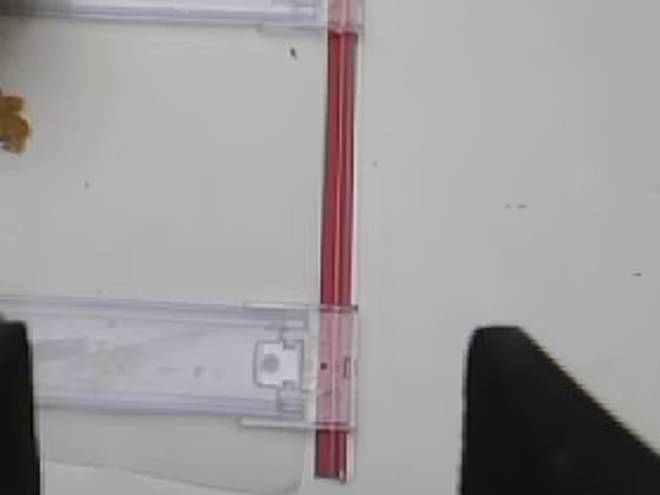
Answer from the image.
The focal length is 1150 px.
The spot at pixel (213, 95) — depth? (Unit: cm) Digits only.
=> 39.0
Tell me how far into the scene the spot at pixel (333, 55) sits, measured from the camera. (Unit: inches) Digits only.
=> 15.5
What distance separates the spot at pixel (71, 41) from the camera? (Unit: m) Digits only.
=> 0.391
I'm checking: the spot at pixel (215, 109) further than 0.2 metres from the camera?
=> yes
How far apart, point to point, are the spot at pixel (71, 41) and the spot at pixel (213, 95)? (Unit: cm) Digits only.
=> 5.4
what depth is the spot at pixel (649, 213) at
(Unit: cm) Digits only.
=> 38.9
